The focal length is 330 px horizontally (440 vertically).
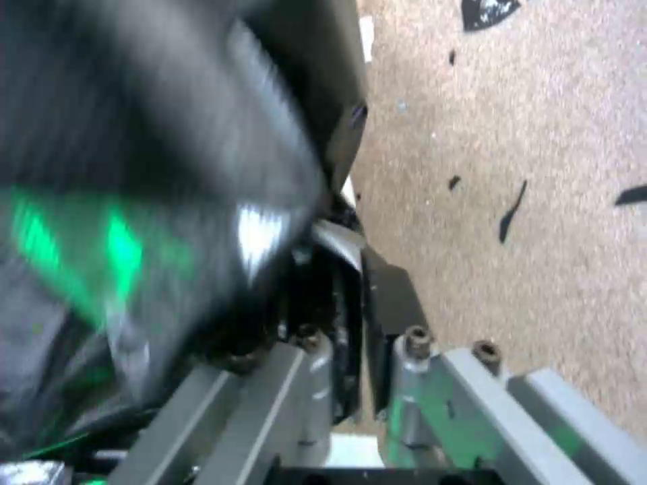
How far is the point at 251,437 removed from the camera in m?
0.063

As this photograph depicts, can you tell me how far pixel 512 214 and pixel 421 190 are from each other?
0.319 ft

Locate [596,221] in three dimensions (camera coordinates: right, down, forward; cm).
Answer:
(27.4, -1.6, 32.5)

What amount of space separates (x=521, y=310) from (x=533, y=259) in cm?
4.2

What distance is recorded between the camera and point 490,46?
38.3 cm

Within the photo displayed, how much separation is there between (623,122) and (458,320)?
22.7 centimetres

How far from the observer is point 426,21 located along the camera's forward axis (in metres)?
0.410

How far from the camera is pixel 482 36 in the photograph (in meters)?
0.388

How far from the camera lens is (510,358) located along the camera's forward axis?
324 mm

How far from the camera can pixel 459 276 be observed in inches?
13.90

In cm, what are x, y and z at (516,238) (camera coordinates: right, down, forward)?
(20.4, -0.3, 34.3)

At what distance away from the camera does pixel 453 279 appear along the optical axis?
1.162 feet

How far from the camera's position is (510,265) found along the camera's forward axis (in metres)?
0.341

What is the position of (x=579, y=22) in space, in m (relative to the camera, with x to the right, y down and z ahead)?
(0.285, -0.185, 0.360)

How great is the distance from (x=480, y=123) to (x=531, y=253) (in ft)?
0.402

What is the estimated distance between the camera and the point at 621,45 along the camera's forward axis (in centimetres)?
34.4

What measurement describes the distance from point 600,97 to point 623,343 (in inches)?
7.54

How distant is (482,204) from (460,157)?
47mm
